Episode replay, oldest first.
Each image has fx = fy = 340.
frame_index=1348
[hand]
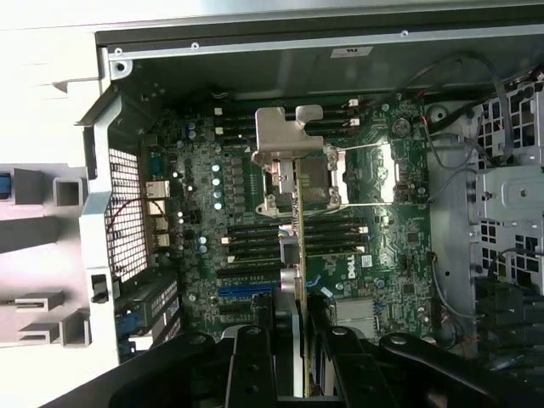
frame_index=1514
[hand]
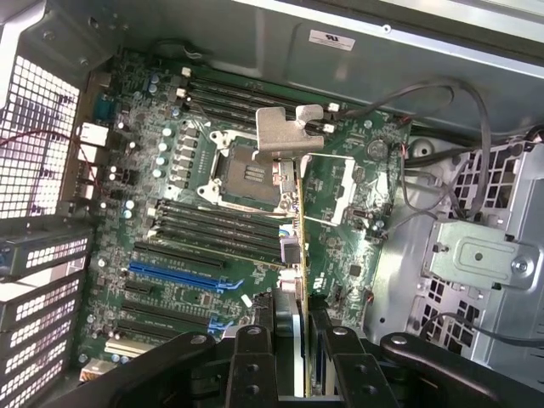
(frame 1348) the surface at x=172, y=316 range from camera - 13.4 in
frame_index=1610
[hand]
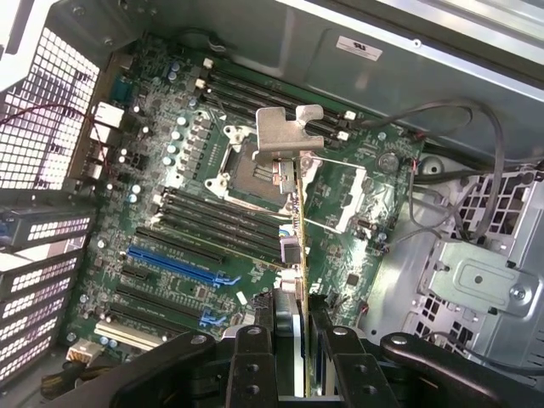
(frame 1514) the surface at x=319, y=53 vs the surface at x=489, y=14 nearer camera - the surface at x=319, y=53
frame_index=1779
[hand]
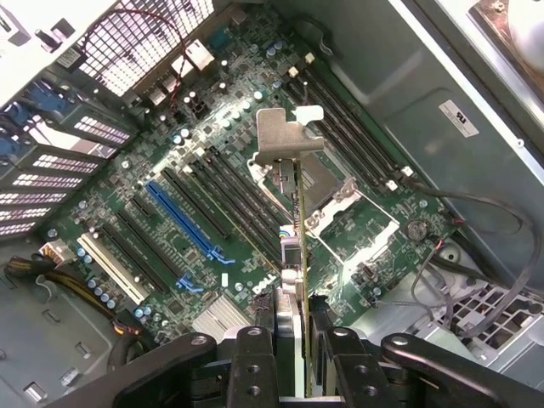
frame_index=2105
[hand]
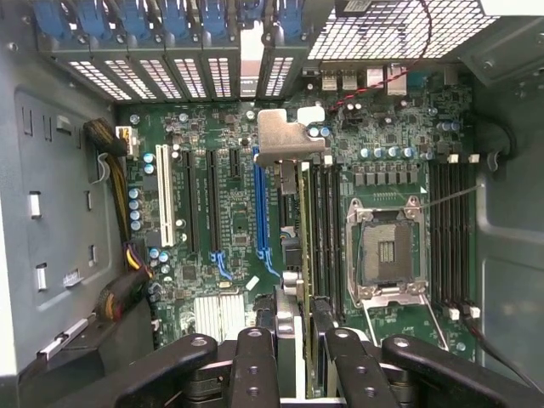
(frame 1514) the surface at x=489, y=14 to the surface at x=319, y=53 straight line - 9.8 in
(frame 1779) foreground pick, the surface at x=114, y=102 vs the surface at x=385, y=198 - the surface at x=114, y=102
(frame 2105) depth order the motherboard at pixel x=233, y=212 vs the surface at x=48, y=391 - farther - the motherboard at pixel x=233, y=212
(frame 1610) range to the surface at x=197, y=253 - 13.1 in
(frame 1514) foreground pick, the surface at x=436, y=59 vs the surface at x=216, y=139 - the surface at x=436, y=59
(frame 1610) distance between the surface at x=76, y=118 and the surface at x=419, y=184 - 13.1 in
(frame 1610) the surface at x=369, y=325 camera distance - 14.2 in
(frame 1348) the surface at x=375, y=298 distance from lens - 14.8 in
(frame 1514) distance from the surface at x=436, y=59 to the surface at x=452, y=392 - 7.7 in
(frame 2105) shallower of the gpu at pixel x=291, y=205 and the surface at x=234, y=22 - the surface at x=234, y=22
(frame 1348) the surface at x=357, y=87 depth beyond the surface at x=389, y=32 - 5.2 in
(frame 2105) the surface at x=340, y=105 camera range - 11.8 in
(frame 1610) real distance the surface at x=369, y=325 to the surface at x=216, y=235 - 7.5 in
